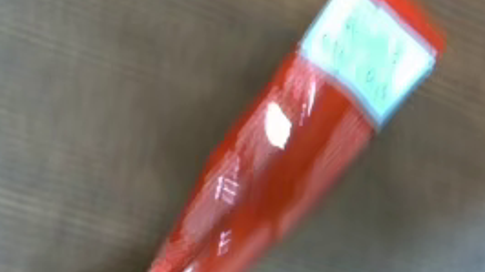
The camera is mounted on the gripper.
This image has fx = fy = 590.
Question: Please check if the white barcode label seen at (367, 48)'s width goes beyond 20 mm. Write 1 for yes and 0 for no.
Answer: 1

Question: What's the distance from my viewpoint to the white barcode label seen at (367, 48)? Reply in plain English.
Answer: In camera coordinates, the white barcode label seen at (367, 48) has a depth of 16 cm.

